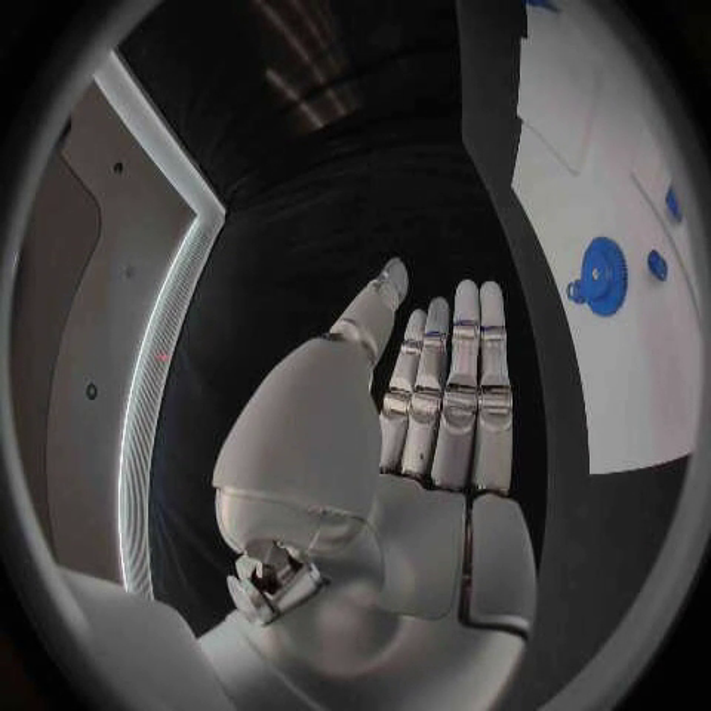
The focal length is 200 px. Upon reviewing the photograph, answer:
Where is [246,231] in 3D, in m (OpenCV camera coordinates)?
(-0.764, -0.686, 1.175)

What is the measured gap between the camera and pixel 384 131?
0.88 metres

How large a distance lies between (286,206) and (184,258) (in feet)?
2.99

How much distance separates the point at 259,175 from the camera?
1.18m

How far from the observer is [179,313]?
1180 mm

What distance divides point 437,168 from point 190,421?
5.638 ft

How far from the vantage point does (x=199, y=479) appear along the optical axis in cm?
78.6

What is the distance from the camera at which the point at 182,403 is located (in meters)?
0.97

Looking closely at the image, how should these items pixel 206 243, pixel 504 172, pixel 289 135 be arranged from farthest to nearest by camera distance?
pixel 206 243 → pixel 289 135 → pixel 504 172

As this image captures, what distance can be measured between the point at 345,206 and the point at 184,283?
4.323 feet

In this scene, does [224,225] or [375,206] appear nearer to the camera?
[375,206]

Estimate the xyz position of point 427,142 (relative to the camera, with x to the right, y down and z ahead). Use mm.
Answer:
(395, -955, 851)

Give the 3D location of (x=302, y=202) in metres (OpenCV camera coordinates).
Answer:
(-0.317, -0.720, 1.030)

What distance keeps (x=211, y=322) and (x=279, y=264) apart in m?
0.56

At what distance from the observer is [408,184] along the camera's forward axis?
2.661ft

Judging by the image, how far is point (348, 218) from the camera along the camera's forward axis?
0.87 meters

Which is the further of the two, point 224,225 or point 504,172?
point 224,225

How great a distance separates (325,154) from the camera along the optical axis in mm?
1039

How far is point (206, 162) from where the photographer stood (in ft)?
3.44

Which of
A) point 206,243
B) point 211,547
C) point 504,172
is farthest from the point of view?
point 206,243

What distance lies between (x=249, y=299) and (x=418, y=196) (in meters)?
0.93

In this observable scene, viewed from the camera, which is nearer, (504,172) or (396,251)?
(504,172)

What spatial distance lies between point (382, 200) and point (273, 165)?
91.2 centimetres
